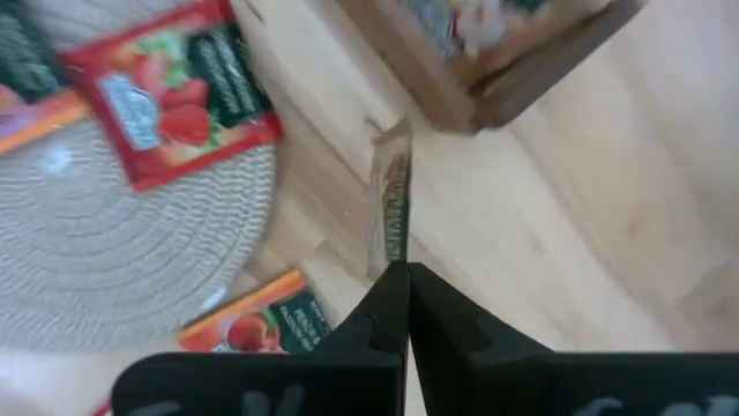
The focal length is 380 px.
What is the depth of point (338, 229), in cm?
20.3
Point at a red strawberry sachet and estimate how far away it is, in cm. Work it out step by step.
Location: (168, 81)
Edges: (102, 124), (247, 66)
Size in the image = √((247 − 102)² + (124 − 66)²) = 156 px
Actual size ≈ 6.8 cm
Depth = focal length × actual size / size in the image = 380 × 6.8 / 156 = 16.6 cm
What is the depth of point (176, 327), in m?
0.197
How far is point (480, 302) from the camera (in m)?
0.225
